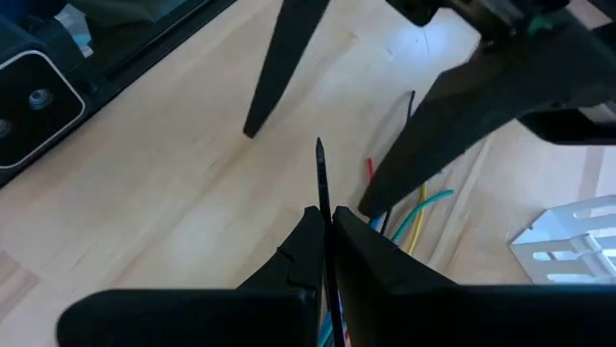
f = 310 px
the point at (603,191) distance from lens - 0.261 m
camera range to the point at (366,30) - 0.249 m
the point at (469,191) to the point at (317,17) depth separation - 0.126 m
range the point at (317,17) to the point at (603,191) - 0.305 m
